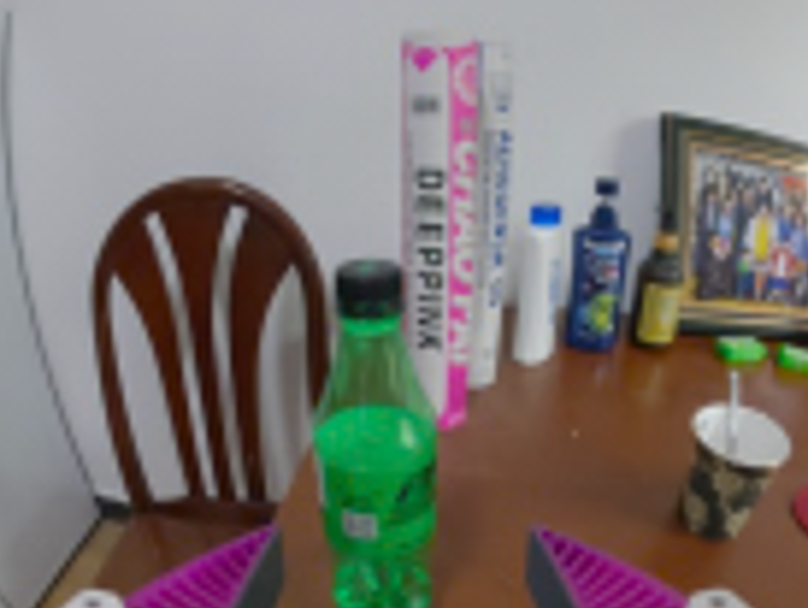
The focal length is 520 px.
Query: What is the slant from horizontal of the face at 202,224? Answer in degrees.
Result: 86
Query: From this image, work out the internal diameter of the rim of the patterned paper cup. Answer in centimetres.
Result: 8.4
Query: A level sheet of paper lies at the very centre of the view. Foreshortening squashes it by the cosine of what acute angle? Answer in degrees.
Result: 69
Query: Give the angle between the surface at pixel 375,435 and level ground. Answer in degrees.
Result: 61
